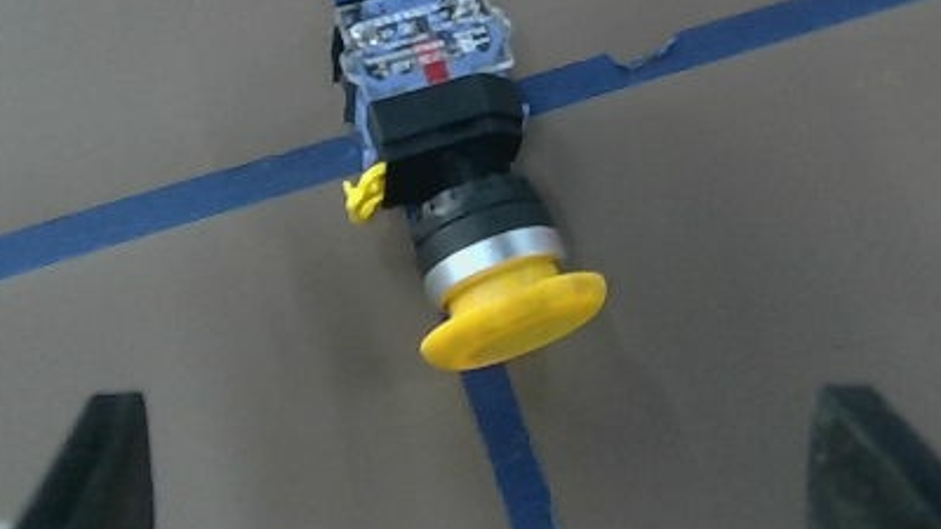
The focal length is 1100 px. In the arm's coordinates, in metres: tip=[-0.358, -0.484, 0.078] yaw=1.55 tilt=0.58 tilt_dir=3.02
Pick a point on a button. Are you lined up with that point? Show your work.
Button: pixel (450, 198)
Going straight down, the gripper lands at: (440, 474)
Error right in the image ≈ 0.001 m
Error up in the image ≈ 0.049 m
Image right, in the arm's axes = (cos(yaw), sin(yaw)) = (cos(1.55), sin(1.55)) = (0.021, 1.000)
Image up, in the arm's axes = (-sin(yaw), cos(yaw)) = (-1.000, 0.021)
Move = error right * image right + error up * image up = 0.001 * (0.021, 1.000) + 0.049 * (-1.000, 0.021) = (-0.049, 0.002) m
Target = tip + move = (-0.358, -0.484) + (-0.049, 0.002) = (-0.407, -0.482) m
Distance to move = sqrt((-0.049)^2 + 0.002^2) = 0.049 m
Lined up (within 0.02 m)? 0.049 >= 0.02, so no
